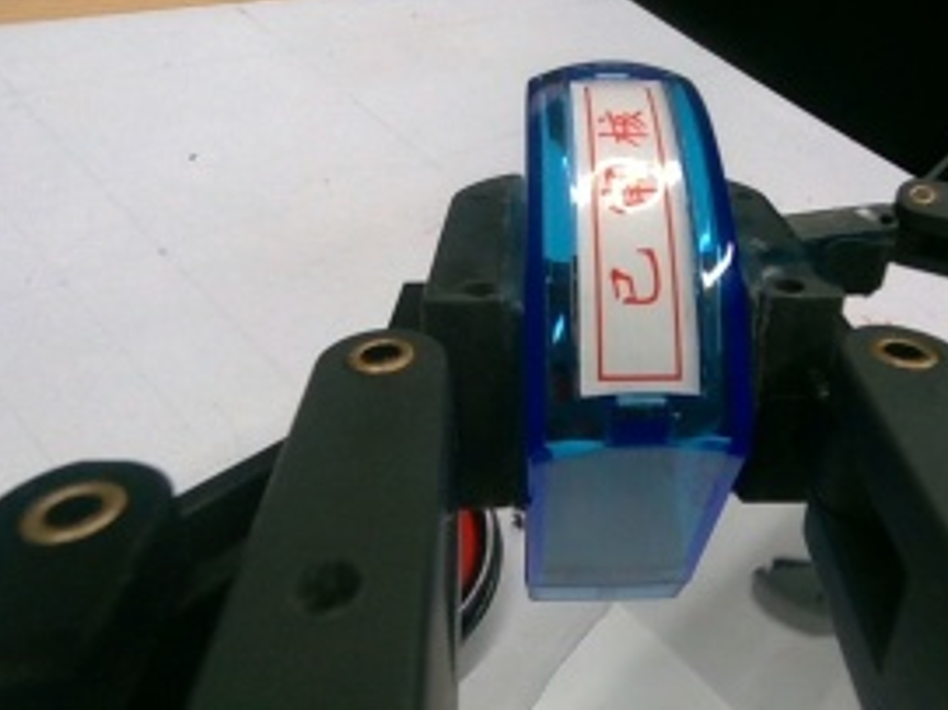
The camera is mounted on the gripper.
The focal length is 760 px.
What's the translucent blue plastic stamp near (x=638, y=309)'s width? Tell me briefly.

Maybe 2.5 cm.

